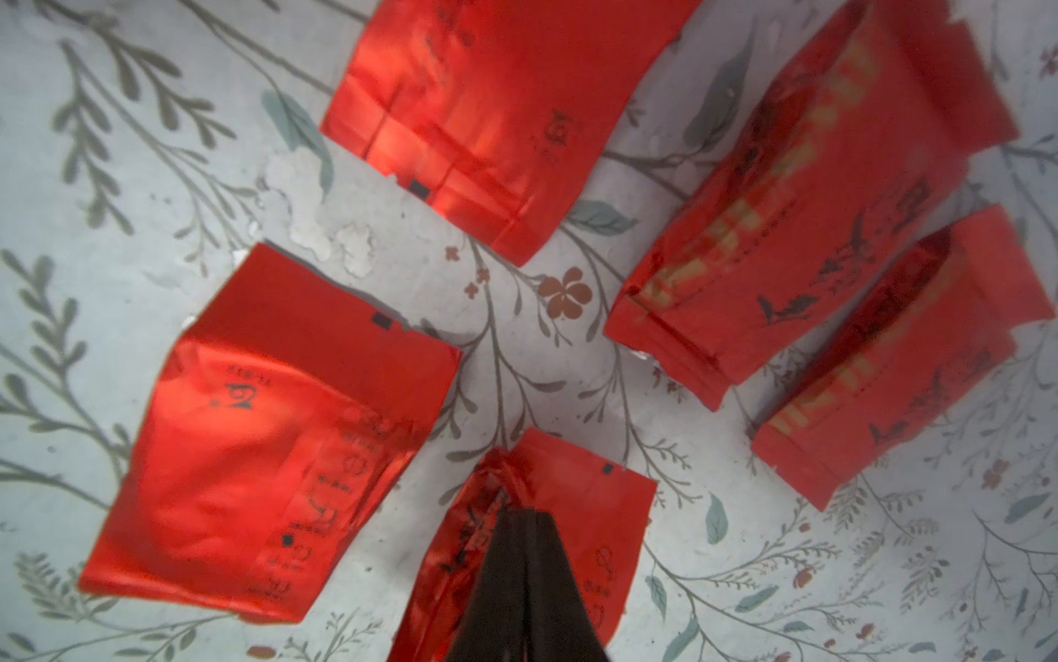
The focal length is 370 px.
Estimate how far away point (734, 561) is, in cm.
16.5
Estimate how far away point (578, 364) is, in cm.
11.6
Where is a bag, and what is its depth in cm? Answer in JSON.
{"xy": [299, 396], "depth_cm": 8.4}
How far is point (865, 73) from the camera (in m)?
0.078
